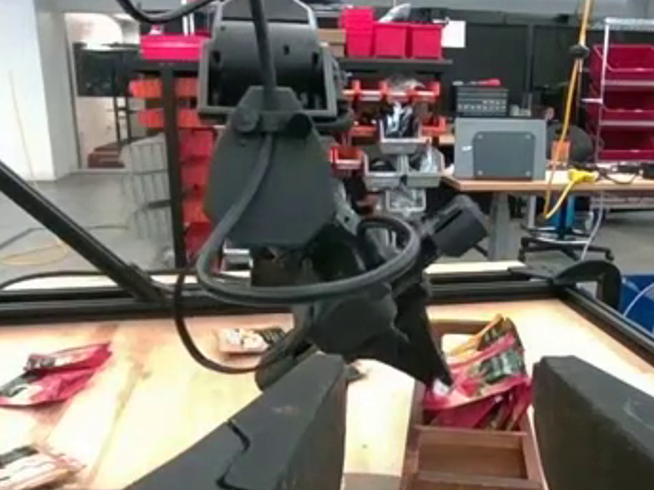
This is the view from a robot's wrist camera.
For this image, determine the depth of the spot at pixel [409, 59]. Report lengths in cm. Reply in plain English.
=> From where the picture was taken, the spot at pixel [409, 59] is about 201.9cm away.
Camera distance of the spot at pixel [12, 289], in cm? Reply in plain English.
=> The depth of the spot at pixel [12, 289] is 78.5cm.
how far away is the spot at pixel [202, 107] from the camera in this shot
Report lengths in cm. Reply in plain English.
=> The spot at pixel [202, 107] has a depth from the camera of 35.7cm.
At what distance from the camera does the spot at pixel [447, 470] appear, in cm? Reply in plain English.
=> The spot at pixel [447, 470] lies at roughly 37.9cm from the camera.
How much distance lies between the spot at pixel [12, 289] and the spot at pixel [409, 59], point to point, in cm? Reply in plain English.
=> The distance separating the spot at pixel [12, 289] and the spot at pixel [409, 59] is roughly 154.9cm.
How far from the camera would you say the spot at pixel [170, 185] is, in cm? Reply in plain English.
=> In camera coordinates, the spot at pixel [170, 185] has a depth of 251.4cm.
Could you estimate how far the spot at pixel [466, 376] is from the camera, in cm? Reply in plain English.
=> The camera's distance to the spot at pixel [466, 376] comes out to 42.5cm.
